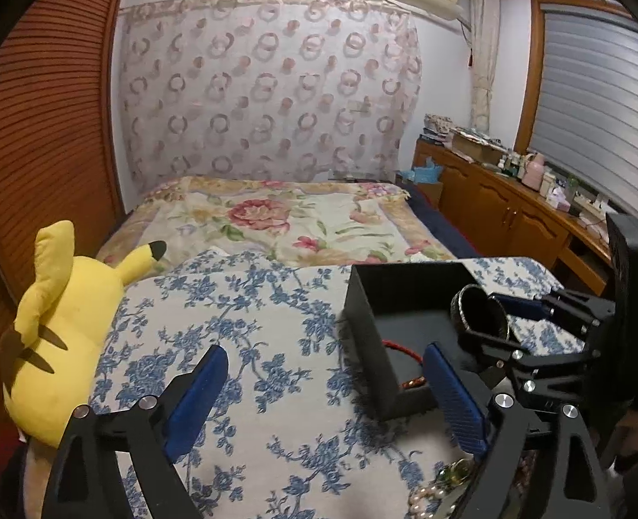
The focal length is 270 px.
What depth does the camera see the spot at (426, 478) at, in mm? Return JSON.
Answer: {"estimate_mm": 132}
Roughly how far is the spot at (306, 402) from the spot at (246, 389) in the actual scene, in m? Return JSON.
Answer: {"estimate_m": 0.048}
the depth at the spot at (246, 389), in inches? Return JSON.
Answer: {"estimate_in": 7.4}
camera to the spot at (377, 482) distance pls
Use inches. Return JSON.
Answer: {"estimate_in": 5.2}
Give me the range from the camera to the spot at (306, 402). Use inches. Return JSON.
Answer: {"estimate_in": 7.3}
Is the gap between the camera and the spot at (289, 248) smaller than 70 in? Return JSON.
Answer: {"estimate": true}
